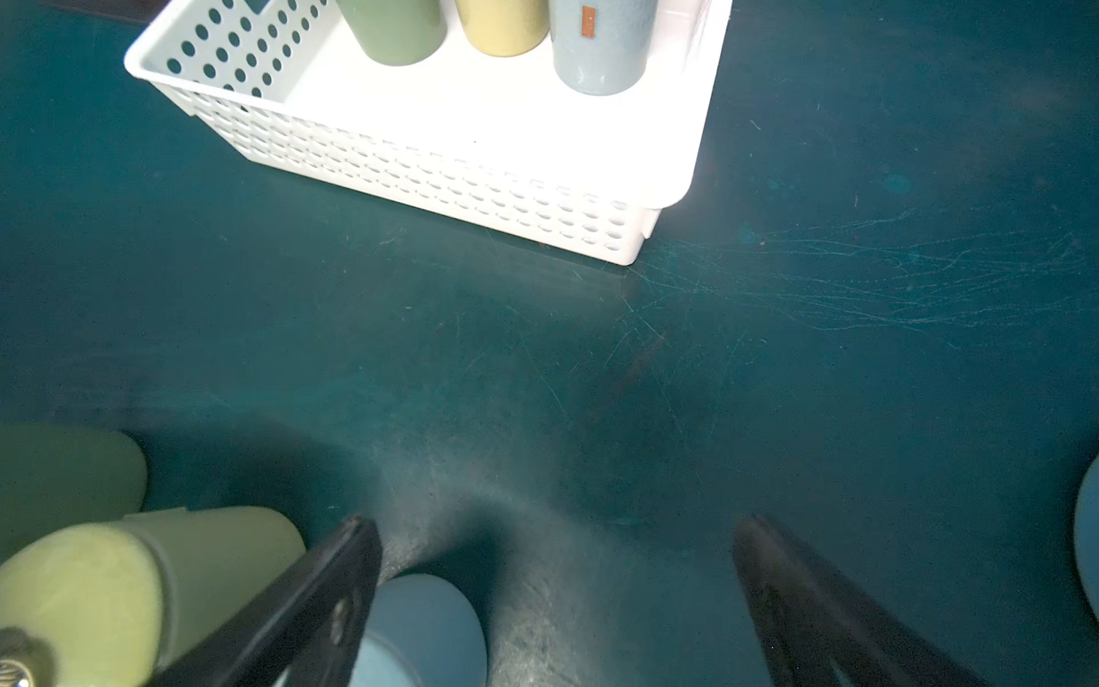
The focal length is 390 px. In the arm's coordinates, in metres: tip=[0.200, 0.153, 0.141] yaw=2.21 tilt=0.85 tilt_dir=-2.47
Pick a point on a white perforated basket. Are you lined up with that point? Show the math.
White perforated basket: pixel (463, 134)
Where the gripper would land if lowered straight down: (560, 519)
Gap right in the image: about -0.076 m
Gap up in the image: about 0.263 m
Image right, in the arm's axes = (cos(yaw), sin(yaw)) = (cos(2.21), sin(2.21)) = (-0.597, 0.803)
Image up, in the arm's axes = (-sin(yaw), cos(yaw)) = (-0.803, -0.597)
Move = gap right * image right + gap up * image up = -0.076 * (-0.597, 0.803) + 0.263 * (-0.803, -0.597) = (-0.166, -0.218) m
Target = tip + move = (0.200, 0.153) + (-0.166, -0.218) = (0.034, -0.065) m
Distance to move = sqrt((-0.166)^2 + (-0.218)^2) = 0.274 m
Lined up (within 0.02 m)? 0.274 >= 0.02, so no
